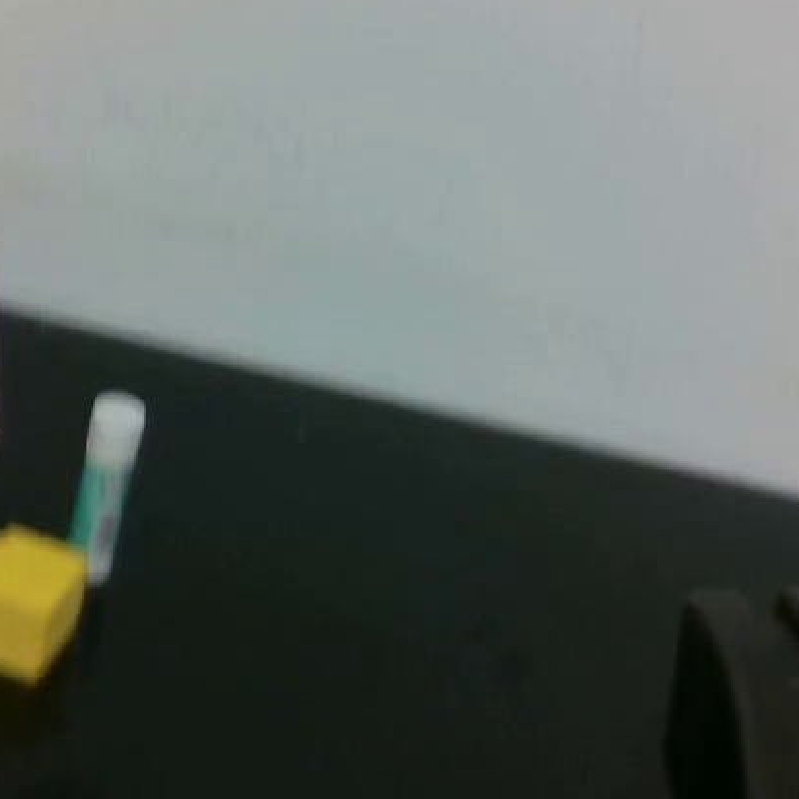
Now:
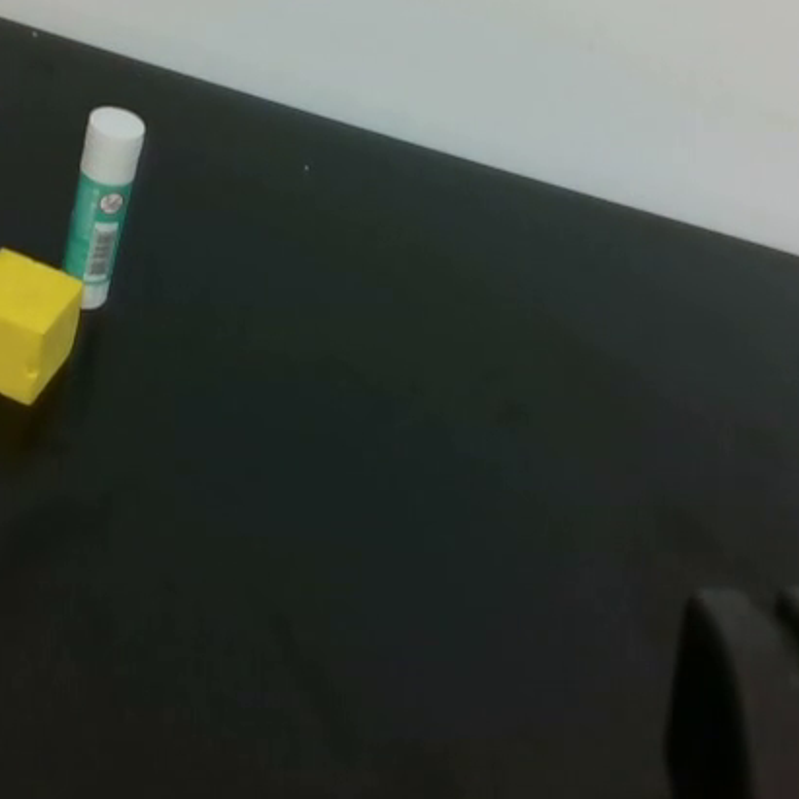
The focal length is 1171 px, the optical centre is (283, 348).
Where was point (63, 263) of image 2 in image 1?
[68, 535]
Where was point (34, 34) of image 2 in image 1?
[44, 322]
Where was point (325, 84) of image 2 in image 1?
[314, 353]
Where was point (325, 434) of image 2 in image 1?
[321, 701]
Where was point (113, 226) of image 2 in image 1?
[115, 507]
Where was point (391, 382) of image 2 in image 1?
[385, 643]
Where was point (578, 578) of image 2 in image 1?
out of view
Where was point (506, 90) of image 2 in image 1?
[483, 352]
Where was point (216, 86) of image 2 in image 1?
[213, 360]
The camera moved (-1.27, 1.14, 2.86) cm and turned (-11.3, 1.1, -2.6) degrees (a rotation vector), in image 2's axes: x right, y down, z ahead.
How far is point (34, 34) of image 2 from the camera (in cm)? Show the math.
Same point in image 1: (44, 322)
Lens distortion: small
Corrected for the turn = (44, 322) rotated by (11.3, -1.1, 2.6) degrees = (21, 74)
Parallax in y = 74 - 34 = 40 px
Pixels from centre = 74 - 348 = -274 px
Depth = (focal length * move down - pixels from centre * move ahead) / parallax = (1171 * 1.14 - (-274) * 2.86) / 40 = (1334.94 - (-783.64)) / 40 = 2118.58 / 40 = 53.0 cm
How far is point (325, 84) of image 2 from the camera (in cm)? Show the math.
Same point in image 1: (314, 353)
Lens distortion: small
Corrected for the turn = (314, 353) rotated by (11.3, -1.1, 2.6) degrees = (297, 120)
Parallax in y = 120 - 84 = 36 px
Pixels from centre = 120 - 348 = -228 px
Depth = (focal length * move down - pixels from centre * move ahead) / parallax = (1171 * 1.14 - (-228) * 2.86) / 36 = (1334.94 - (-652.08)) / 36 = 1987.02 / 36 = 55.2 cm
